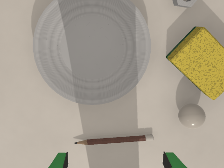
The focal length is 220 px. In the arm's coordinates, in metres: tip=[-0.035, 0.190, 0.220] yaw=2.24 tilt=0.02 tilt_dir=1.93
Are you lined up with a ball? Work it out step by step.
Ball: at (192, 115)
Where the gripper would land: (104, 80)
Offset right in the image ≈ 0.129 m
Offset up in the image ≈ -0.048 m
Image right, in the arm's axes = (cos(yaw), sin(yaw)) = (cos(2.24), sin(2.24)) = (-0.620, 0.784)
Image up, in the arm's axes = (-sin(yaw), cos(yaw)) = (-0.784, -0.620)
Move = offset right · image right + offset up · image up = 0.129 · (-0.620, 0.784) + (-0.048) · (-0.784, -0.620) = (-0.042, 0.131) m
New position = tip + move = (-0.035, 0.190) + (-0.042, 0.131) = (-0.077, 0.321) m
Length of the move = √((-0.042)² + 0.131²) = 0.138 m
Lined up (within 0.02 m)? 0.138 ≥ 0.02, so no
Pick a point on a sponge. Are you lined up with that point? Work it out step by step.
Sponge: at (205, 62)
Where the gripper would land: (104, 80)
Offset right in the image ≈ 0.144 m
Offset up in the image ≈ 0.032 m
Image right, in the arm's axes = (cos(yaw), sin(yaw)) = (cos(2.24), sin(2.24)) = (-0.620, 0.784)
Image up, in the arm's axes = (-sin(yaw), cos(yaw)) = (-0.784, -0.620)
Move = offset right · image right + offset up · image up = 0.144 · (-0.620, 0.784) + 0.032 · (-0.784, -0.620) = (-0.114, 0.093) m
New position = tip + move = (-0.035, 0.190) + (-0.114, 0.093) = (-0.149, 0.283) m
Length of the move = √((-0.114)² + 0.093²) = 0.147 m
Lined up (within 0.02 m)? 0.147 ≥ 0.02, so no
